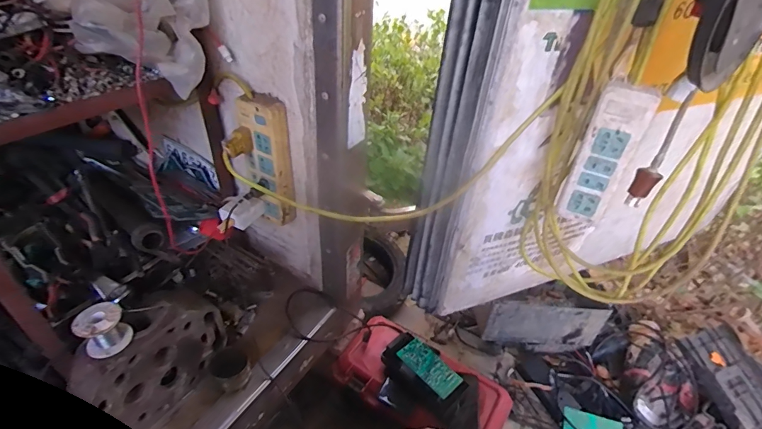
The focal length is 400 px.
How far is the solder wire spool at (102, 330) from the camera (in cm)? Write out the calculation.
Edge pixels: (75, 335), (122, 309)
Physical span ≈ 7.4 cm
Span in pixels = √((122 - 75)² + (335 - 309)²) = 54 px
Distance = focal length × physical span / span in pixels = 400 × 7.4 / 54 = 54.8 cm
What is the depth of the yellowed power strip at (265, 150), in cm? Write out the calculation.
Edge pixels: (258, 93), (277, 223)
Physical span ≈ 22.5 cm
Span in pixels = √((277 - 258)² + (223 - 93)²) = 131 px
Distance = focal length × physical span / span in pixels = 400 × 22.5 / 131 = 68.7 cm
